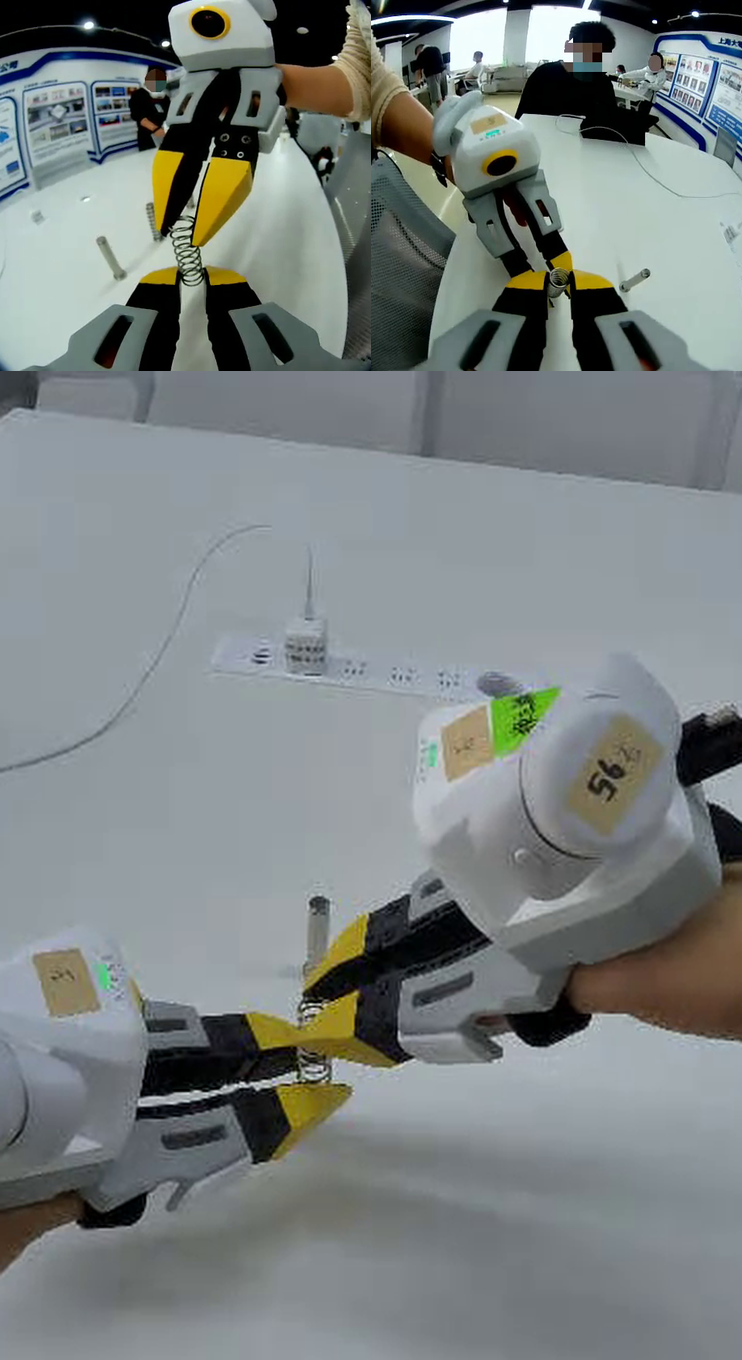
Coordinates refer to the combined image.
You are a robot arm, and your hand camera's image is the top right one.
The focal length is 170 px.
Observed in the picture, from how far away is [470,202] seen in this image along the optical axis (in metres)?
0.143

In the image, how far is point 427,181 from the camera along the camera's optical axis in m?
1.402

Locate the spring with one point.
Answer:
[558,280]

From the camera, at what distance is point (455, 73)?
300.7cm

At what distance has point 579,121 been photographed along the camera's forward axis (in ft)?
1.998

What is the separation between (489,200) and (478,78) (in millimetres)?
4090

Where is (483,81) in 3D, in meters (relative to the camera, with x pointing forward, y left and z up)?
(3.497, 1.872, 2.685)

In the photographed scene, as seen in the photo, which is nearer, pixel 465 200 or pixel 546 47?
pixel 465 200

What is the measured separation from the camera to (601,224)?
0.882 feet

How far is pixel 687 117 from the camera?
84.82 inches

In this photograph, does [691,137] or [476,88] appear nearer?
[691,137]

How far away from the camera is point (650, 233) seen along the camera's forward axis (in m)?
0.260

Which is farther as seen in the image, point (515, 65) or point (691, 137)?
point (515, 65)

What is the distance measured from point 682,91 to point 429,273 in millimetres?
3752

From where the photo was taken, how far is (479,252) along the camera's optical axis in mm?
209

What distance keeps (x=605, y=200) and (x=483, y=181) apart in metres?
0.240

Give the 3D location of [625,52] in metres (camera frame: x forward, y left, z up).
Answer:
(2.960, -1.657, 3.252)

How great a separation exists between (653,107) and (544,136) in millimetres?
4028
